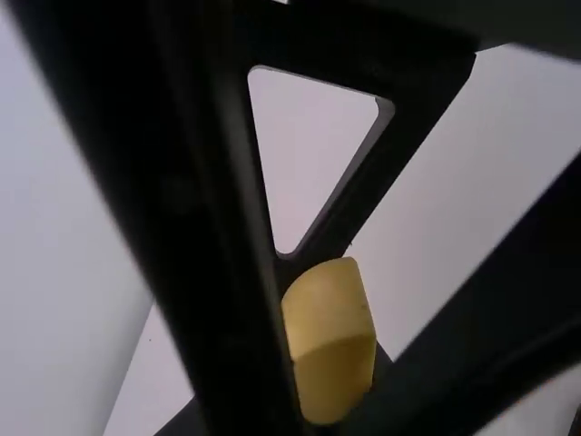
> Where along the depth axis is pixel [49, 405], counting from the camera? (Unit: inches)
15.3 inches.
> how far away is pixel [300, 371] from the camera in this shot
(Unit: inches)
2.7 inches.
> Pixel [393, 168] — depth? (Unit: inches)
3.5 inches.
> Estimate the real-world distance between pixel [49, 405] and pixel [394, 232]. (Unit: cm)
41.7 centimetres.
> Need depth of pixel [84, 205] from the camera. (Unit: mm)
369 millimetres.
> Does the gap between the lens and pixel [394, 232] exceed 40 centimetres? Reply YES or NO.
NO.
